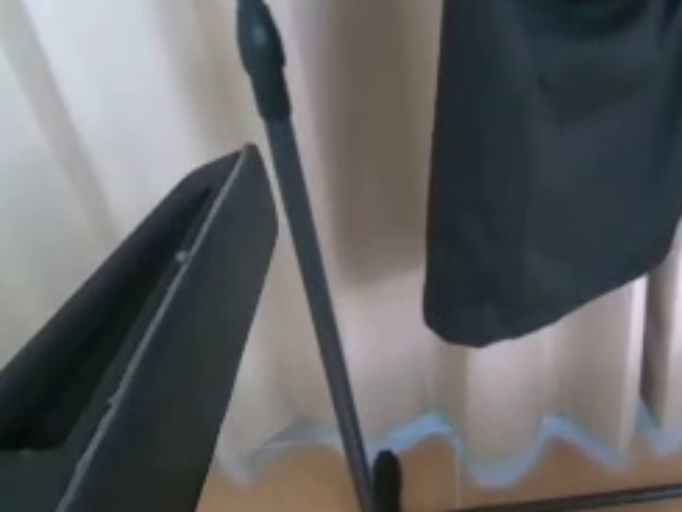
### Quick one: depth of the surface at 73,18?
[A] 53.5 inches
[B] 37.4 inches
B

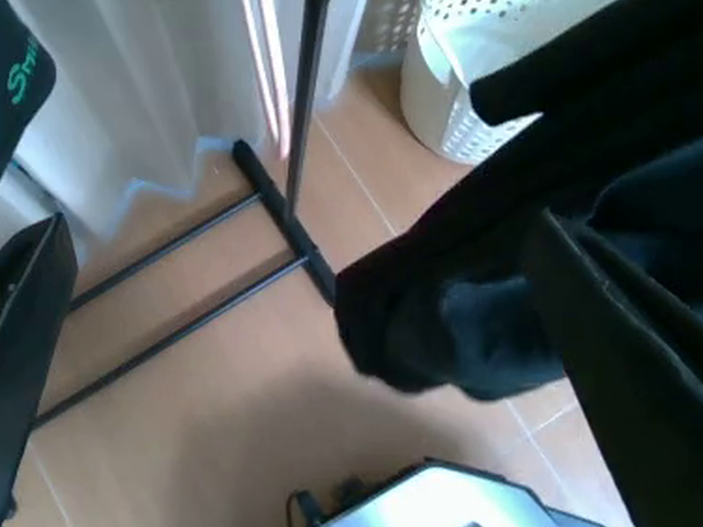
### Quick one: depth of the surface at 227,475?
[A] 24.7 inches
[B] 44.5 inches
B

